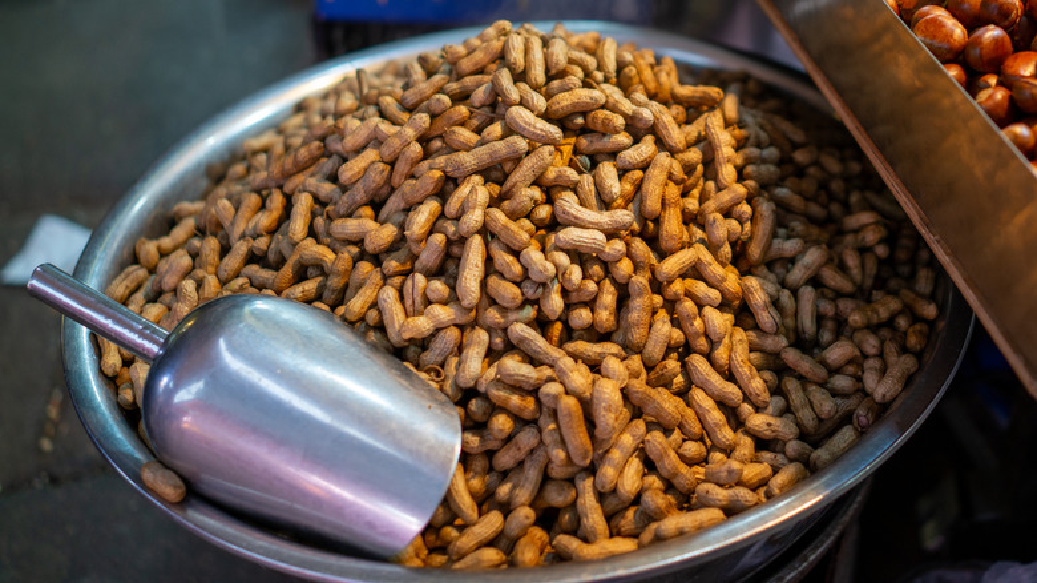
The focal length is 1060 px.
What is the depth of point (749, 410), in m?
0.72
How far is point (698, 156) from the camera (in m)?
0.78
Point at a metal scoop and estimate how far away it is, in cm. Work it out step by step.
Pixel: (283, 415)
Edge pixels: (28, 284), (443, 491)
Size in pixels = √((443 - 28)² + (491 - 284)²) = 464 px
True size ≈ 27.4 cm
Distance = focal length × true size / size in pixels = 1060 × 27.4 / 464 = 62.6 cm
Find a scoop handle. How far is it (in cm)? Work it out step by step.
Pixel: (96, 312)
Edge pixels: (32, 274), (160, 348)
Size in pixels = √((160 - 32)² + (348 - 274)²) = 148 px
True size ≈ 9.0 cm
Distance = focal length × true size / size in pixels = 1060 × 9.0 / 148 = 64.5 cm
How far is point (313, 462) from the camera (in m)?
0.62
